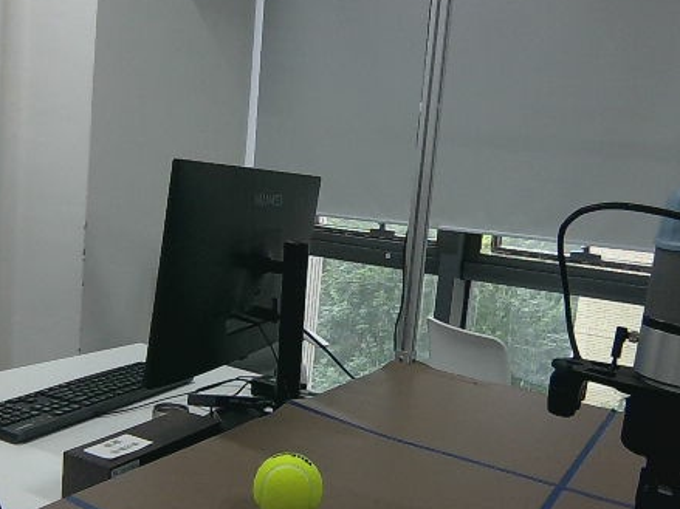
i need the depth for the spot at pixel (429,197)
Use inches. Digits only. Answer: 52.7
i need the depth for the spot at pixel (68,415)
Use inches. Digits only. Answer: 45.3
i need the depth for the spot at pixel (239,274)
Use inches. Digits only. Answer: 44.6
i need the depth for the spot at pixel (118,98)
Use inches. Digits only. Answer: 87.2
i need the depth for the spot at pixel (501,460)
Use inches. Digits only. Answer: 36.1
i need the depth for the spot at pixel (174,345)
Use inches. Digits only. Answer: 39.1
